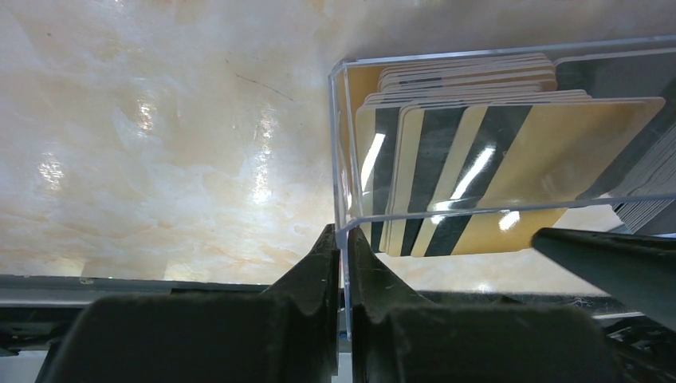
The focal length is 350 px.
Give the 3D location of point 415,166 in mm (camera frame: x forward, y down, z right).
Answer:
(110, -8, 23)

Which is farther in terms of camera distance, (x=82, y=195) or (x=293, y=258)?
(x=293, y=258)

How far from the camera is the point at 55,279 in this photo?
0.21 metres

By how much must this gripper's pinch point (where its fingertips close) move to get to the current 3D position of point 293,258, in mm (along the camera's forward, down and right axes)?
(64, 22, -31)

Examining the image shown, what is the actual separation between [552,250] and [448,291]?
6.34 inches

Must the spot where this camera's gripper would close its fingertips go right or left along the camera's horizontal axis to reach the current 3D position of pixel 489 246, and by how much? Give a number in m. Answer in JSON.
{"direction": "right", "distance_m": 0.062}

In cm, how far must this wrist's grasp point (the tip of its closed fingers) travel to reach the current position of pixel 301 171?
3.4

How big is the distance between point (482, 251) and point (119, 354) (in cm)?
14.5

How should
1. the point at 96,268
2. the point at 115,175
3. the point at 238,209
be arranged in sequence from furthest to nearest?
the point at 96,268
the point at 238,209
the point at 115,175

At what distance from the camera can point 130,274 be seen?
215 mm

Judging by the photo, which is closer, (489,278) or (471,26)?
(471,26)

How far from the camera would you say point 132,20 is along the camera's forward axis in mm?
96

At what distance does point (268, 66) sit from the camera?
0.364ft

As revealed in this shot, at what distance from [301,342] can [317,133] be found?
0.340 ft

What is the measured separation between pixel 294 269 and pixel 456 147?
0.197 ft

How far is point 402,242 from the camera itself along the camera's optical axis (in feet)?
0.46

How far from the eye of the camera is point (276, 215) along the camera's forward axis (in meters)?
0.18

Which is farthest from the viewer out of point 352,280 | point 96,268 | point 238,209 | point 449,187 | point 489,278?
point 489,278

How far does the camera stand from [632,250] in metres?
0.10

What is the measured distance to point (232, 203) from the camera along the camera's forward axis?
0.543 feet

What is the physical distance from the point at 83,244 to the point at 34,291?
8.4 cm

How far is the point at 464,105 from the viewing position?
96 mm

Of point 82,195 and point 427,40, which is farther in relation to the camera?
point 82,195

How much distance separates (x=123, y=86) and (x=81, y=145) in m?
0.04

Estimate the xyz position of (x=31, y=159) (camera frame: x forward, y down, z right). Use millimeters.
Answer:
(134, -12, -123)

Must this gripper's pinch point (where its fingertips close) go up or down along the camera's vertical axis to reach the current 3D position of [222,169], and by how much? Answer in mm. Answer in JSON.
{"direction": "up", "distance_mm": 29}

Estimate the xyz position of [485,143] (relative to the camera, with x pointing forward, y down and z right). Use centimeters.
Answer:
(10.4, -1.5, 4.3)
